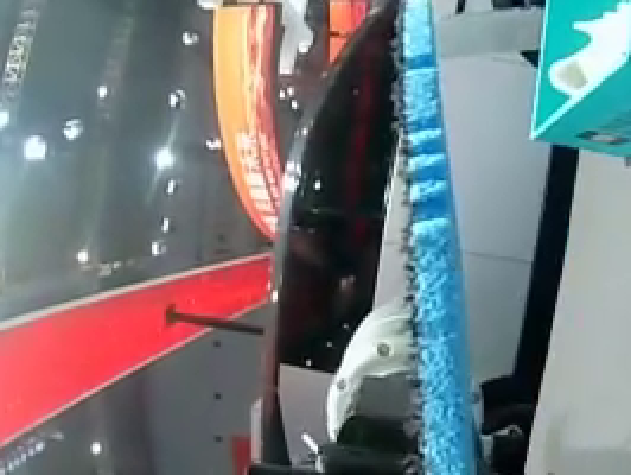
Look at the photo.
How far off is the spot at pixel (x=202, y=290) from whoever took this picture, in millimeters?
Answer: about 6099 millimeters
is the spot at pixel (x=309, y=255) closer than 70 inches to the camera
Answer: nope
